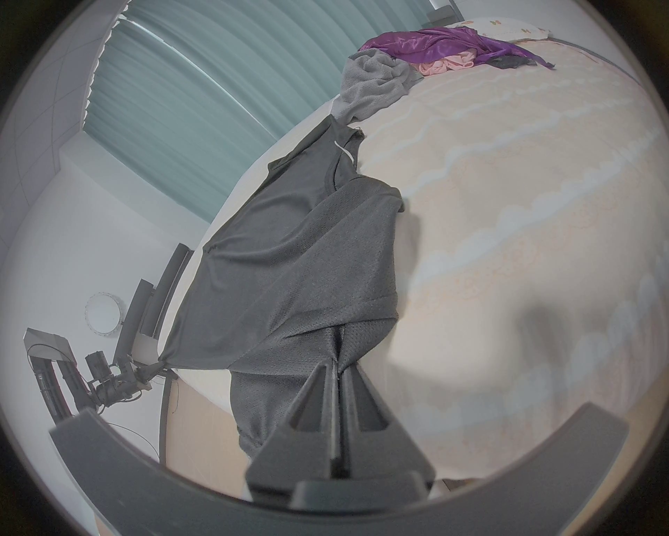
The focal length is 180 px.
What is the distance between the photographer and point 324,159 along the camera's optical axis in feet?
0.872

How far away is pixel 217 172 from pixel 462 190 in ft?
7.613

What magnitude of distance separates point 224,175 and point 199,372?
2157mm

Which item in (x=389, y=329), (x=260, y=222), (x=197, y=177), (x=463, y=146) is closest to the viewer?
(x=389, y=329)

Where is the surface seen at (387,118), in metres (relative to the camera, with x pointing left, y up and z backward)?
(-0.083, 0.232, -0.226)

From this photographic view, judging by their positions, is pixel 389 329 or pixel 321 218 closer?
pixel 389 329

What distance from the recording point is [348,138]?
0.228m

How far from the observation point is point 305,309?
12.4 cm

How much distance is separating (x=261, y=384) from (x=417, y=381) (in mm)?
114

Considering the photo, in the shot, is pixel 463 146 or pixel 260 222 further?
pixel 260 222

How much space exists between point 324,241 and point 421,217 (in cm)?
7.4

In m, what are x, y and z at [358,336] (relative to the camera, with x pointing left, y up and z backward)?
(-0.013, -0.037, -0.093)

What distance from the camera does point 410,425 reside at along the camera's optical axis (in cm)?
6.6

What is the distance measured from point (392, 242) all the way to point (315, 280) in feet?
0.196

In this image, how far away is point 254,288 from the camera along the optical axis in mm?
205

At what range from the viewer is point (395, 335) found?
9.2 centimetres

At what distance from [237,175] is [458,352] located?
225.2 centimetres

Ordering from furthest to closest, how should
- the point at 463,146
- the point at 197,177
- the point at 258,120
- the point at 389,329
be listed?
1. the point at 197,177
2. the point at 258,120
3. the point at 463,146
4. the point at 389,329

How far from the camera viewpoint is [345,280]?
11.2 centimetres

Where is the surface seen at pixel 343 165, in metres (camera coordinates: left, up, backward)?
(-0.011, 0.121, -0.197)

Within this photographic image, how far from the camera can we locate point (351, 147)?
22.1cm

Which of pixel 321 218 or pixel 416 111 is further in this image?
pixel 416 111

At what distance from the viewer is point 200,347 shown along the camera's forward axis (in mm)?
224
